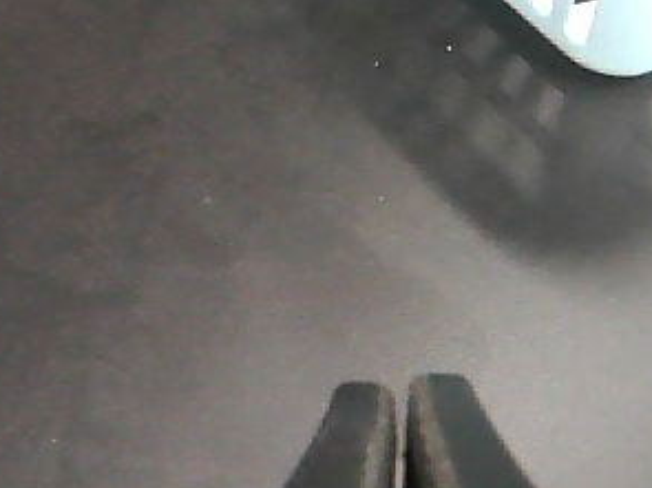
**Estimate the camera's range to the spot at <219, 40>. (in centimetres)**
~39 cm

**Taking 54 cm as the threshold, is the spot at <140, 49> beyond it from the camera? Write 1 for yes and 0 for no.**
0

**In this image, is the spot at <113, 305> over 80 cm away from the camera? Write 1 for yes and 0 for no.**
0

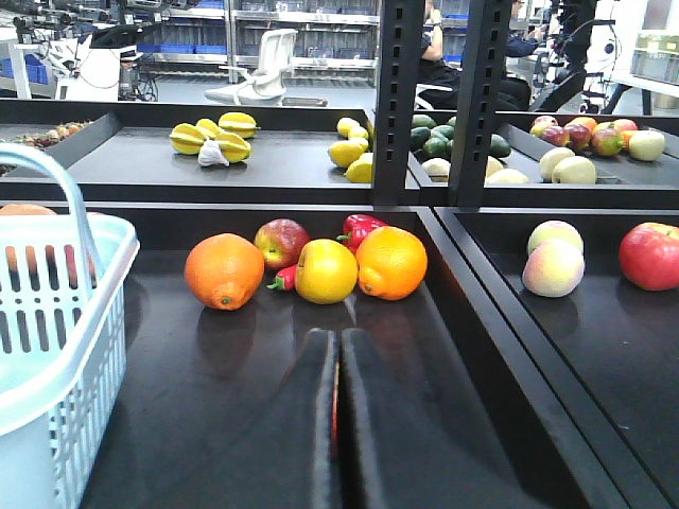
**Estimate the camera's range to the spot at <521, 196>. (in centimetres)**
~96 cm

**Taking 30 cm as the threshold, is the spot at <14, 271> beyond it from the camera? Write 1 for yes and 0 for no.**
1

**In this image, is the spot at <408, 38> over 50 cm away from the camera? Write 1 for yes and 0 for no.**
1

